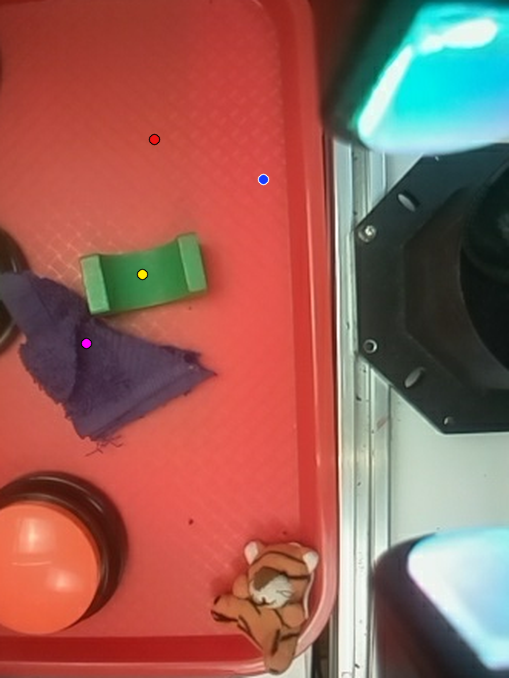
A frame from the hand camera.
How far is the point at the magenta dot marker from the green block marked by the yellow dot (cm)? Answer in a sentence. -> I get 4.7 cm.
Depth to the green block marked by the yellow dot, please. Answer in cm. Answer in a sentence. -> I'd say 26.8 cm.
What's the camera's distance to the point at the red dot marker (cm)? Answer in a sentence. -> The point at the red dot marker sits about 28.2 cm away.
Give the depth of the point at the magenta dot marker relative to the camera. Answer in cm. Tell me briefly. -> Maybe 25.9 cm.
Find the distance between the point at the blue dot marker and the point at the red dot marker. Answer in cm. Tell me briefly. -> Looks like 6.6 cm.
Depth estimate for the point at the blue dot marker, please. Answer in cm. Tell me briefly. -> 28.3 cm from the camera.
